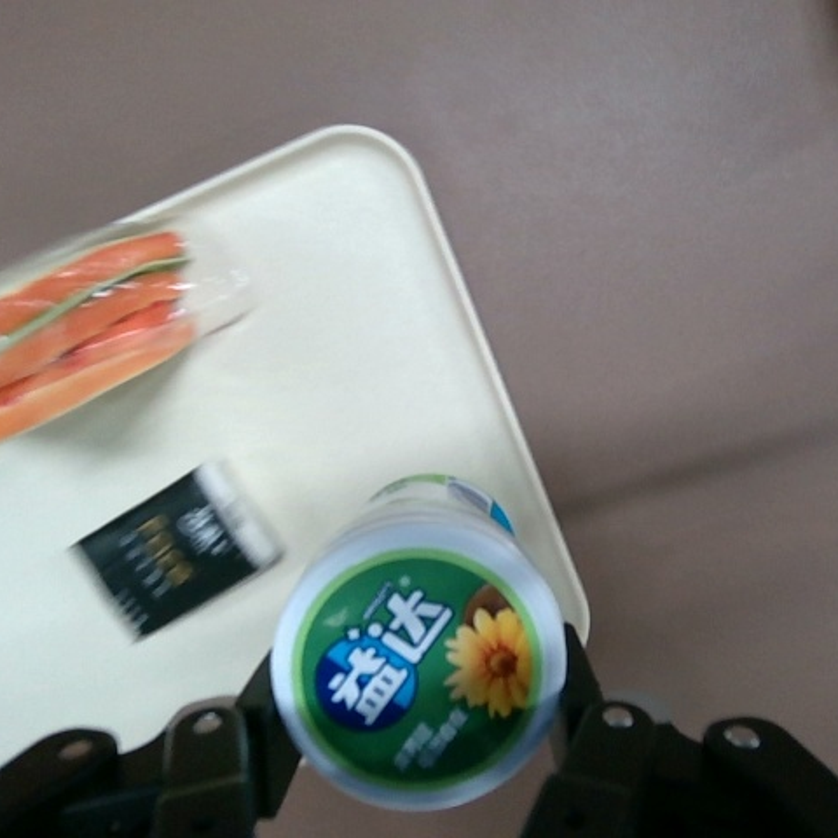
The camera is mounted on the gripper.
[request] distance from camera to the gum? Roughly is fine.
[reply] 12 centimeters
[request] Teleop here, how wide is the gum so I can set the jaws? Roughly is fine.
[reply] 5 centimeters
